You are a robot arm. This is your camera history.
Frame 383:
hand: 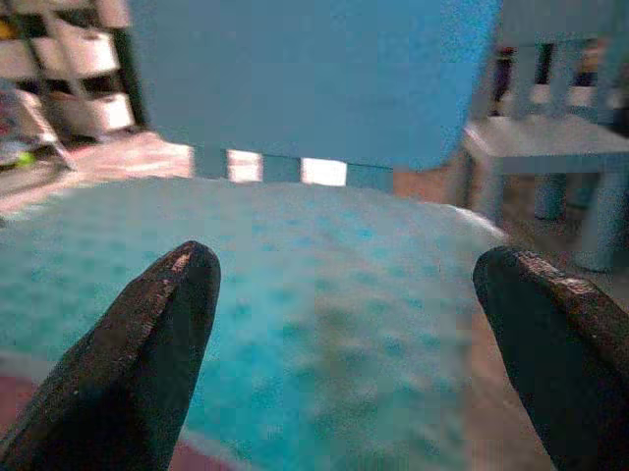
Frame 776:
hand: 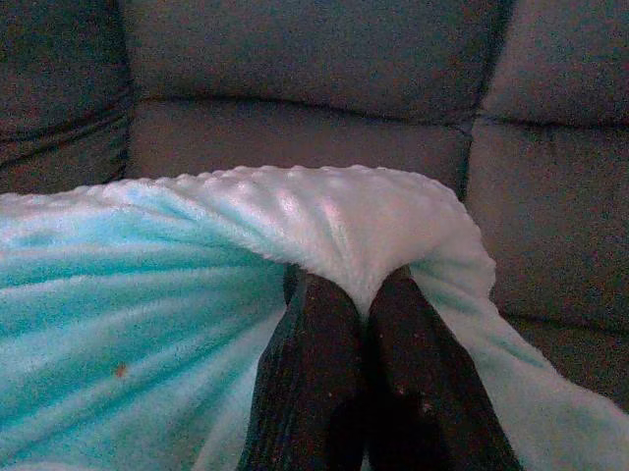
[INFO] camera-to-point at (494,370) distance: 0.10 metres
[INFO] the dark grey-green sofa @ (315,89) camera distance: 0.54 metres
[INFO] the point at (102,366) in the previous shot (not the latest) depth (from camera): 0.06 metres
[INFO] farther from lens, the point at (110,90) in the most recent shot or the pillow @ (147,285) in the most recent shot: The point at (110,90) in the most recent shot
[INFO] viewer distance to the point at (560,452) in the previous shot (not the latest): 0.07 metres
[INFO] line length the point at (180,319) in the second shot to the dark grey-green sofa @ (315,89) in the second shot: 0.49 metres
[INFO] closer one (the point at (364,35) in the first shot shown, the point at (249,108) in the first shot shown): The point at (364,35) in the first shot shown
